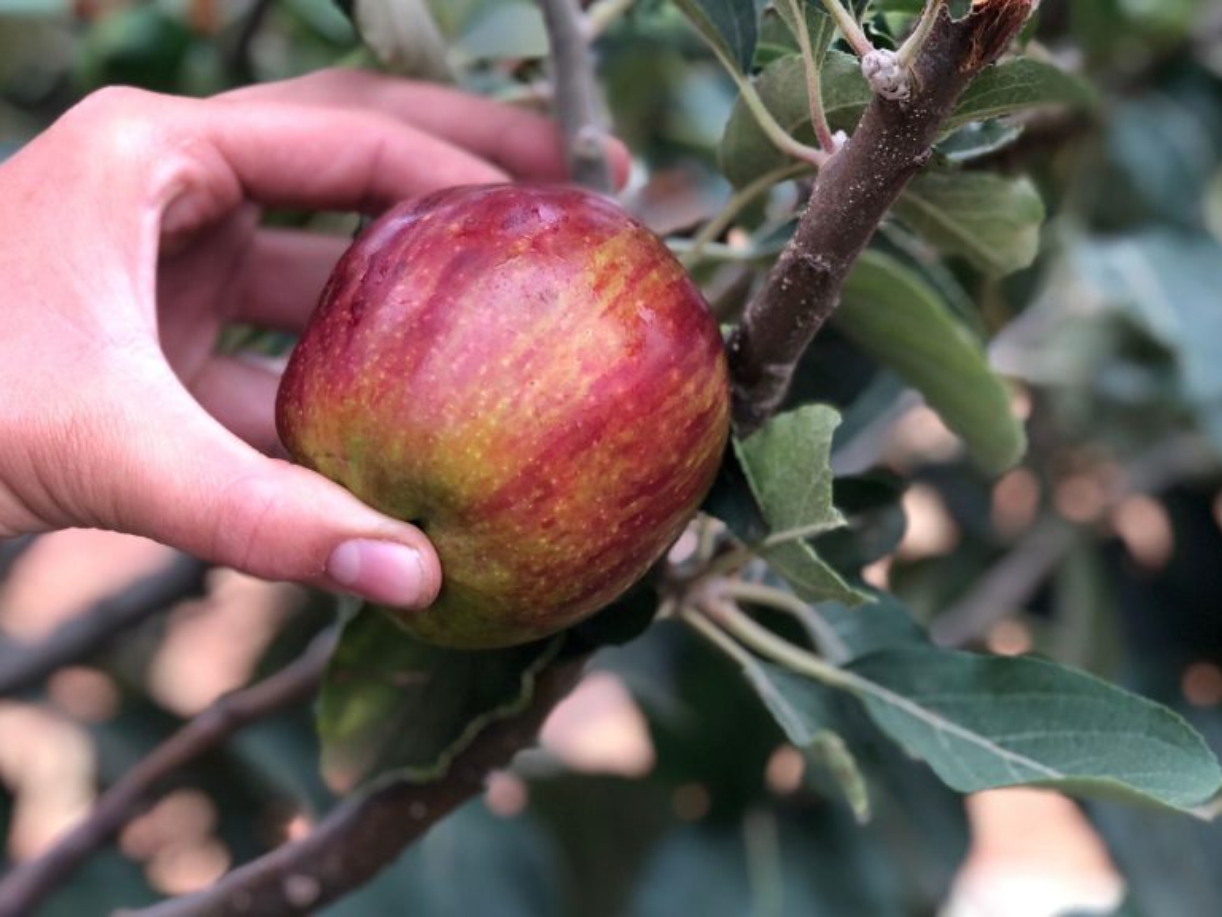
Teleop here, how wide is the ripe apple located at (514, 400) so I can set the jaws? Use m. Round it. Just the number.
0.07
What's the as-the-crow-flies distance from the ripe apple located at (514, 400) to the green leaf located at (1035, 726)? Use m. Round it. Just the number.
0.12
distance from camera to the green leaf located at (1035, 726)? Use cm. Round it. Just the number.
44
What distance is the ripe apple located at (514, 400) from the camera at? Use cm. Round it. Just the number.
39
